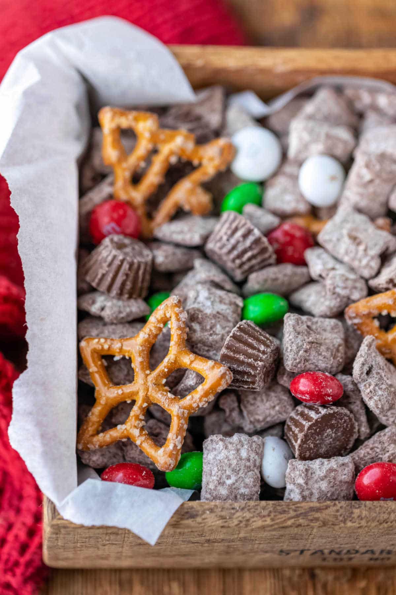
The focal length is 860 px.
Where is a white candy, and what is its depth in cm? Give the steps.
Pixel: (255, 153)
Edge pixels: (254, 181), (257, 126)
Span in pixels = √((257 − 254)² + (181 − 126)²) = 55 px
Actual span ≈ 1.7 cm
Distance = focal length × actual span / span in pixels = 860 × 1.7 / 55 = 26.6 cm
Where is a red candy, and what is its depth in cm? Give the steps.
Pixel: (129, 475)
Edge pixels: (103, 471), (153, 478)
Span in pixels = √((153 − 103)² + (478 − 471)²) = 50 px
Actual span ≈ 1.3 cm
Distance = focal length × actual span / span in pixels = 860 × 1.3 / 50 = 22.4 cm
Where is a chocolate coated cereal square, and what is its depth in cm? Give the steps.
Pixel: (231, 468)
Edge pixels: (221, 500), (243, 434)
Span in pixels = √((243 − 221)² + (500 − 434)²) = 70 px
Actual span ≈ 1.8 cm
Distance = focal length × actual span / span in pixels = 860 × 1.8 / 70 = 22.1 cm
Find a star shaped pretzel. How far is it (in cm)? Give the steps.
Pixel: (148, 386)
Edge pixels: (108, 445), (185, 314)
Span in pixels = √((185 − 108)² + (445 − 314)²) = 152 px
Actual span ≈ 3.9 cm
Distance = focal length × actual span / span in pixels = 860 × 3.9 / 152 = 22.1 cm
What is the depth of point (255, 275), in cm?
24.5
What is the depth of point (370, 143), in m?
0.261
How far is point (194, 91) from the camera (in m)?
0.280
